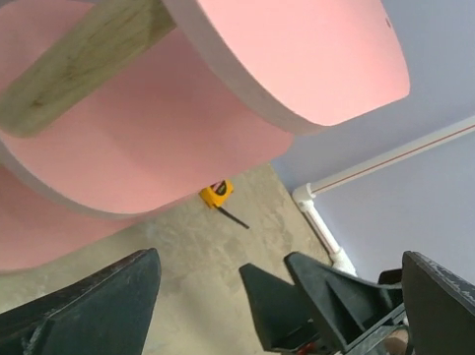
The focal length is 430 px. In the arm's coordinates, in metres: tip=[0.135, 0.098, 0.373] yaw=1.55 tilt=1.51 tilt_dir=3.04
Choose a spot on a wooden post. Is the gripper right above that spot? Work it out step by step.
Wooden post: at (127, 22)
Where the gripper would land: (30, 345)
Offset right in the image ≈ -0.060 m (as if seen from straight overhead; perspective puts the point's pixel right of the landing spot)
Offset up in the image ≈ 0.114 m
Image right, in the arm's axes = (cos(yaw), sin(yaw)) = (cos(1.55), sin(1.55)) = (0.021, 1.000)
Image up, in the arm's axes = (-sin(yaw), cos(yaw)) = (-1.000, 0.021)
Move = offset right × image right + offset up × image up = -0.060 × (0.021, 1.000) + 0.114 × (-1.000, 0.021) = (-0.115, -0.058) m
Goal = tip + move = (0.135, 0.098) + (-0.115, -0.058) = (0.020, 0.040) m
Distance to move = √((-0.115)² + (-0.058)²) = 0.129 m
Lined up (within 0.02 m)? 0.129 ≥ 0.02, so no
